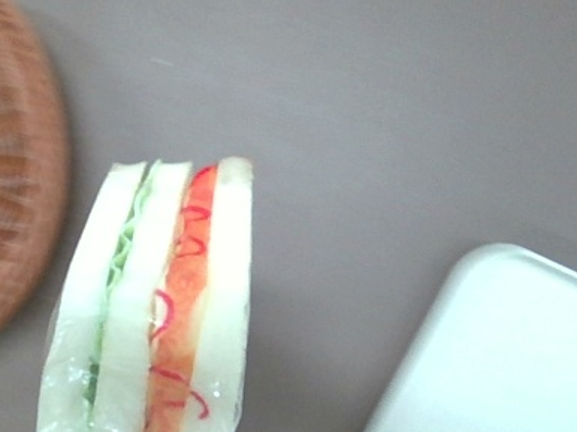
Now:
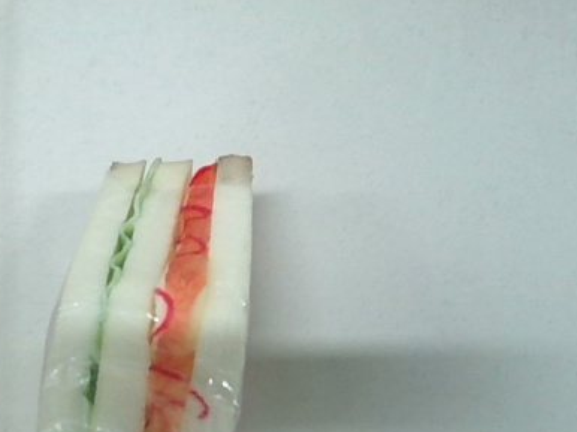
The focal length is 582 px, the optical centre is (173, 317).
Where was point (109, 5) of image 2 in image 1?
[535, 299]
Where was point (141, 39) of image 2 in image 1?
[543, 323]
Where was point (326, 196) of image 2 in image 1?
out of view
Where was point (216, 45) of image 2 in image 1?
out of view
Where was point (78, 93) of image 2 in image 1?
[494, 334]
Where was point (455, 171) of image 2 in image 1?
out of view
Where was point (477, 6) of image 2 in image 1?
out of view
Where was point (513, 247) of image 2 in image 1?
out of view
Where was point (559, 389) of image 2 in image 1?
out of view
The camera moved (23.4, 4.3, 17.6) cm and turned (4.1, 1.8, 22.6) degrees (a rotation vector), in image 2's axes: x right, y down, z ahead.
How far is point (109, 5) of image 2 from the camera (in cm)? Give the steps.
Match in image 1: (535, 299)
Lens distortion: small
With the camera's turn undone = (535, 299) rotated by (-4.1, -1.8, -22.6) degrees = (482, 209)
Parallax in x = 482 - 109 = 373 px
Pixels from centre = 482 - 173 = 309 px
Depth = (focal length · move right - pixels from centre · move ahead) / parallax = (582 · 23.4 - 309 · 17.6) / 373 = (13618.8 - 5438.4) / 373 = 8180.4 / 373 = 21.9 cm
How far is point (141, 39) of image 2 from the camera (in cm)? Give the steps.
Match in image 1: (543, 323)
Lens distortion: small
With the camera's turn undone = (543, 323) rotated by (-4.1, -1.8, -22.6) degrees = (499, 227)
Parallax in x = 499 - 141 = 358 px
Pixels from centre = 499 - 173 = 326 px
Depth = (focal length · move right - pixels from centre · move ahead) / parallax = (582 · 23.4 - 326 · 17.6) / 358 = (13618.8 - 5737.6) / 358 = 7881.2 / 358 = 22.0 cm
